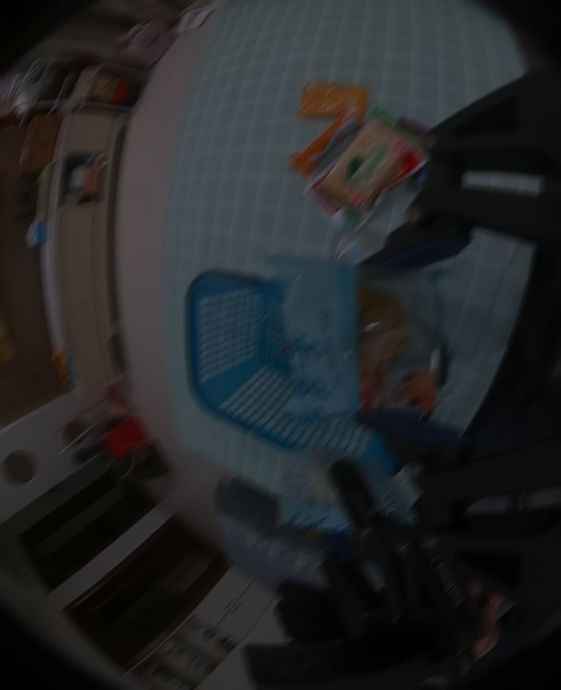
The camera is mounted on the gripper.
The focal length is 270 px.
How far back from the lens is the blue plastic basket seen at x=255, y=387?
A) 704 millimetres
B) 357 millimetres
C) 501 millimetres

B)

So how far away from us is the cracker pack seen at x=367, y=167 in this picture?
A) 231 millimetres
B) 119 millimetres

A)

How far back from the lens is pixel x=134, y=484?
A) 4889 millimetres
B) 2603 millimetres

B)

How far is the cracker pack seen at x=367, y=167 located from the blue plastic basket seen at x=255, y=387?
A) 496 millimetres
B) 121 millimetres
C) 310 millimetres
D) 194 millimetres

C)

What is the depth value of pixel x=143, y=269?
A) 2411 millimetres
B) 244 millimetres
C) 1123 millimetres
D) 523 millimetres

C)

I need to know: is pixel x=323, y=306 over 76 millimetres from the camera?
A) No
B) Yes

B)

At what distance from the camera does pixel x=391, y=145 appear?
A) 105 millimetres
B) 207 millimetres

B)

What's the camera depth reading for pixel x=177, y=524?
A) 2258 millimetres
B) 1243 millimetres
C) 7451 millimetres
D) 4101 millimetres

A)

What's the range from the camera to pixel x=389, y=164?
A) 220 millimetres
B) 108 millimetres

A)

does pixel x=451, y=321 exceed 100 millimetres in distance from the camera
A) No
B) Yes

B)

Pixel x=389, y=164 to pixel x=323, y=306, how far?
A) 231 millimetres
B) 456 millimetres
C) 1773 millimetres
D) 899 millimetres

A)

